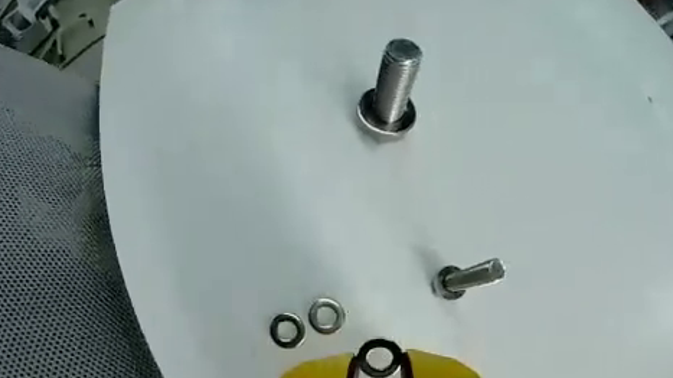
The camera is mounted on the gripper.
Prompt: I need the width of the small steel washer at <320, 303>. Give it in inches. Reply in plain English.
Response: Width-wise, the small steel washer at <320, 303> comes in at 0.8 inches.

Prompt: Checking: how far is the small steel washer at <320, 303> from my camera right now? Give it in inches. Reply in plain English.
Response: The small steel washer at <320, 303> appears at a camera distance of 6.3 inches.

